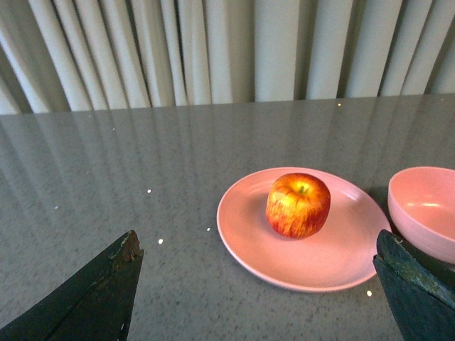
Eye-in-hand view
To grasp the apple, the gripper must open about 66 millimetres.
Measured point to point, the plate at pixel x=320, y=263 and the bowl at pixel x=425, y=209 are 172 millimetres apart.
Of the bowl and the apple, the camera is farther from the bowl.
